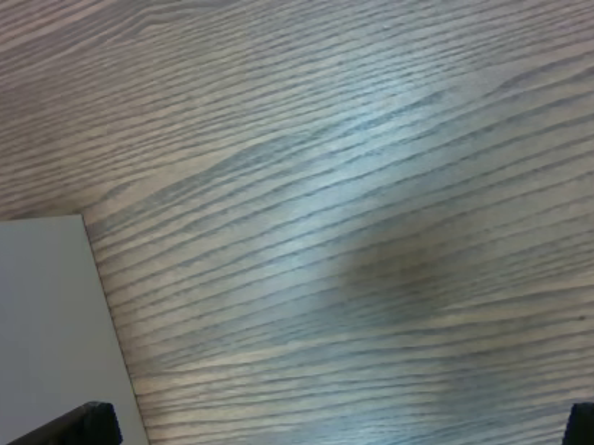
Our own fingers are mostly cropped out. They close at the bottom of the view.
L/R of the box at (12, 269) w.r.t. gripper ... Left.
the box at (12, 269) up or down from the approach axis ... Down.
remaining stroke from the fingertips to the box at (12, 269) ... 0.13 m.
